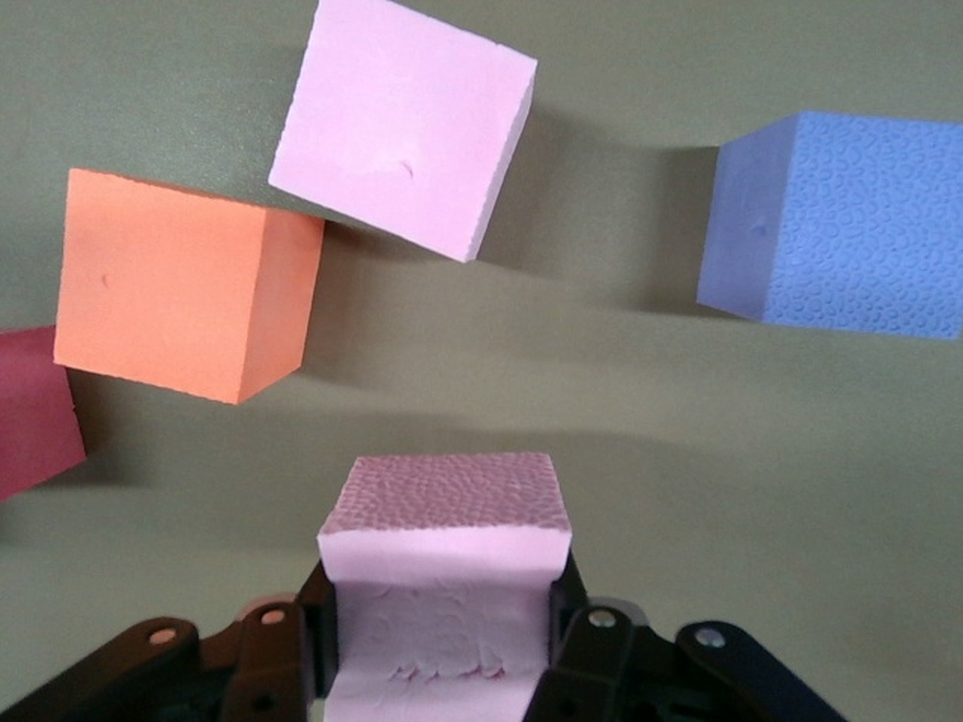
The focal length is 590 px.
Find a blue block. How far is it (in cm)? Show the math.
Position in the image: (837, 214)
Opposite edges: (828, 327), (846, 115)
Apparent span = √((846 − 828)² + (327 − 115)²) = 213 px
Actual span ≈ 6.0 cm
Depth = focal length × actual span / apparent span = 590 × 6.0 / 213 = 16.6 cm
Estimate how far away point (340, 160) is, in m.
0.17
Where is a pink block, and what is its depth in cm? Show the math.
Position in the image: (41, 444)
Opposite edges: (42, 328), (42, 480)
Apparent span = 480 − 328 = 152 px
Actual span ≈ 6.1 cm
Depth = focal length × actual span / apparent span = 590 × 6.1 / 152 = 23.7 cm
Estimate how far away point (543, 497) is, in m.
0.15
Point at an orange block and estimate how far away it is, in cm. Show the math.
Position in the image: (188, 285)
Opposite edges: (162, 386), (200, 193)
Apparent span = √((200 − 162)² + (386 − 193)²) = 197 px
Actual span ≈ 6.1 cm
Depth = focal length × actual span / apparent span = 590 × 6.1 / 197 = 18.3 cm
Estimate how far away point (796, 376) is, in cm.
23.8
